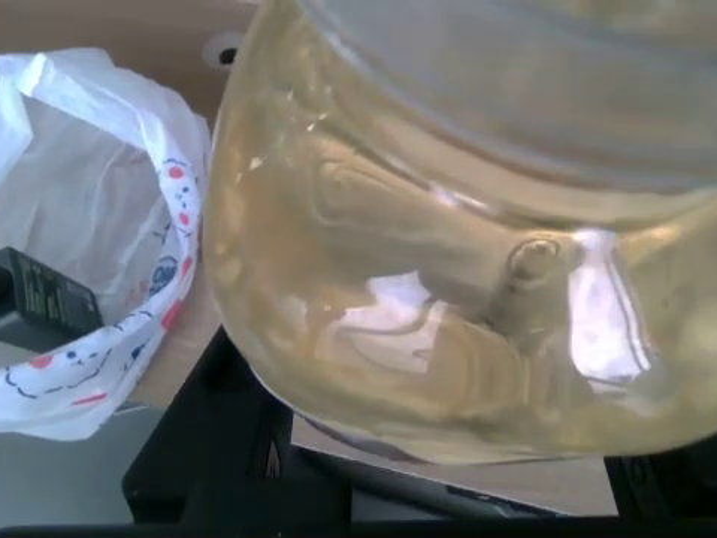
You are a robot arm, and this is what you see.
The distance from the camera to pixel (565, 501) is 36.2 cm.
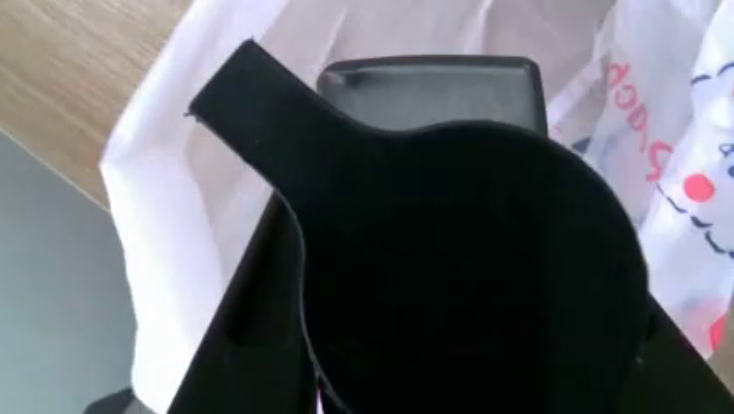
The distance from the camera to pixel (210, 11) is 25.0 cm.
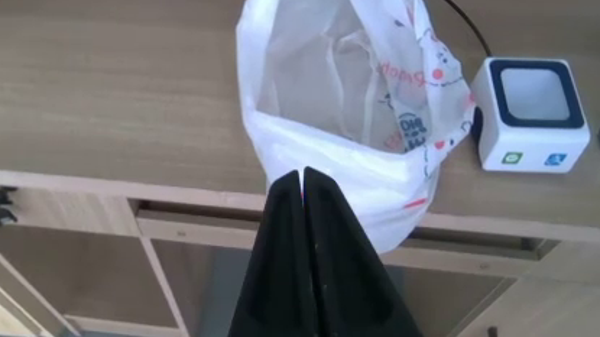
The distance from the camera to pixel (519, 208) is 52.7 cm.
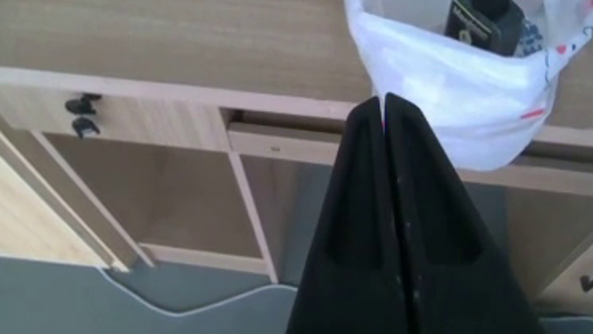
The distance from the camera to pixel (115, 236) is 105.3 cm.
